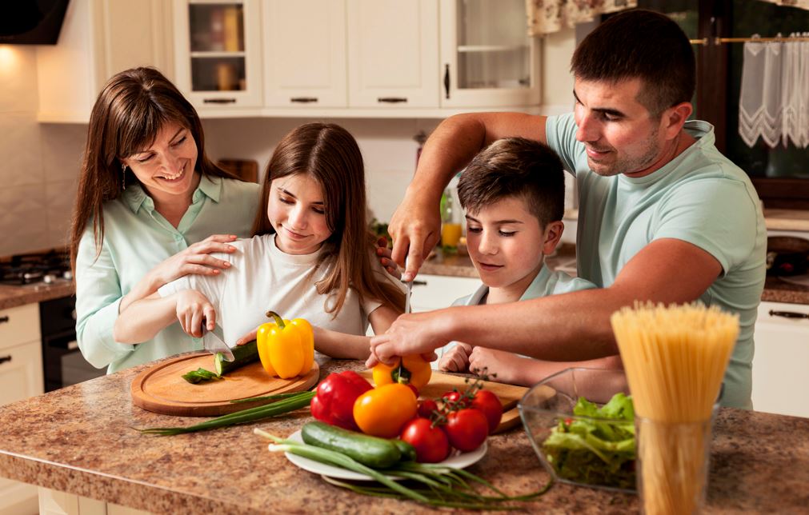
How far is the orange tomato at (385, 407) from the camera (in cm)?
138.6
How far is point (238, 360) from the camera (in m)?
1.834
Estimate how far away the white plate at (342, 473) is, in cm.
133.0
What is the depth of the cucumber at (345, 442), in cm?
133.3
